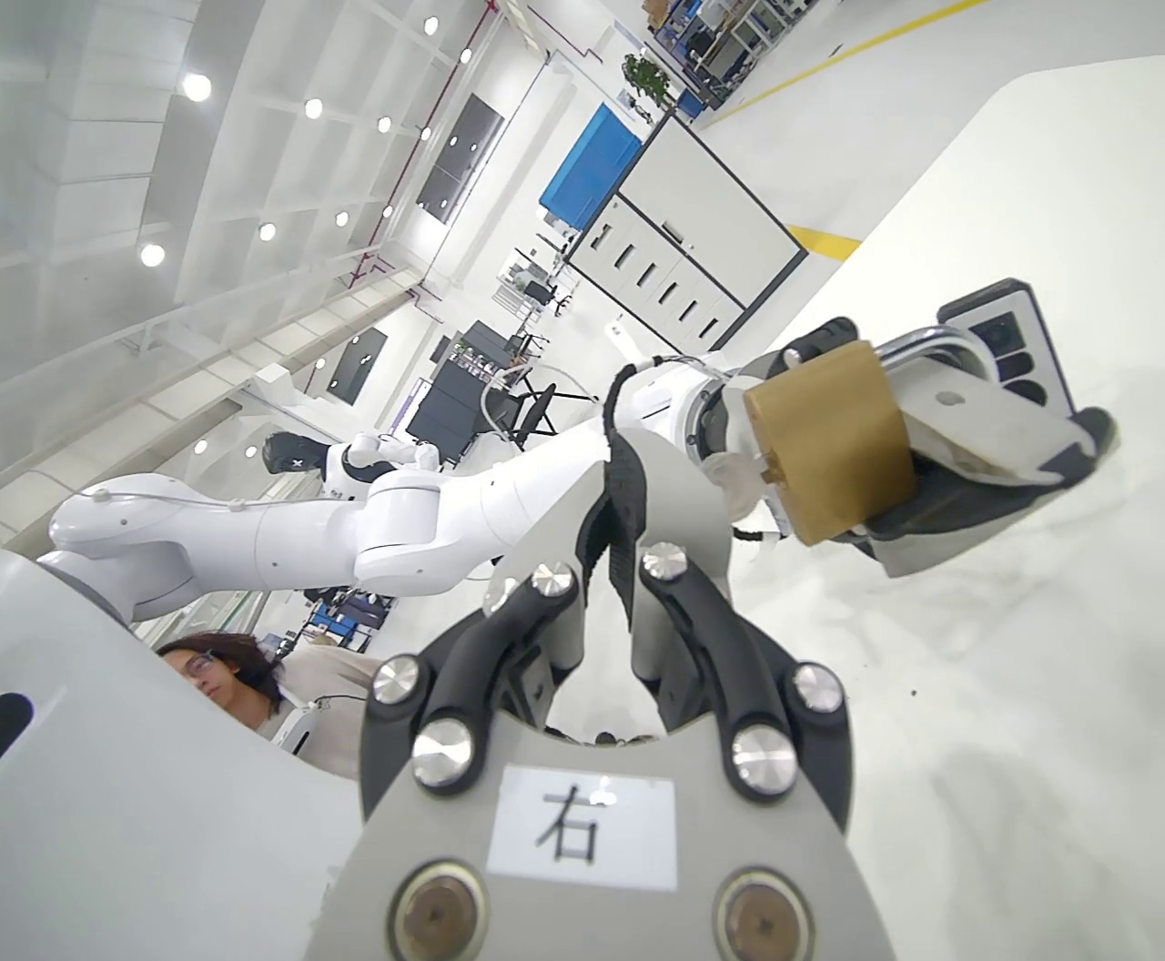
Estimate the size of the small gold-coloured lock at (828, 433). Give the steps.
True size ≈ 4.4 cm
Edge pixels: (798, 366), (867, 519)
Apparent size = √((867 - 798)² + (519 - 366)²) = 168 px
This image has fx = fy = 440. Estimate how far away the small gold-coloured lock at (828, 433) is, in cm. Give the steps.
Depth = focal length · true size / apparent size = 440 · 4.4 / 168 = 11.5 cm
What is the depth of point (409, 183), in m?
5.834
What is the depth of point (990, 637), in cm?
21.9
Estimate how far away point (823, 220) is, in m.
2.257
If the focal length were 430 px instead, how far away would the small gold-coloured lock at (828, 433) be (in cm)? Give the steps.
Depth = focal length · true size / apparent size = 430 · 4.4 / 168 = 11.3 cm
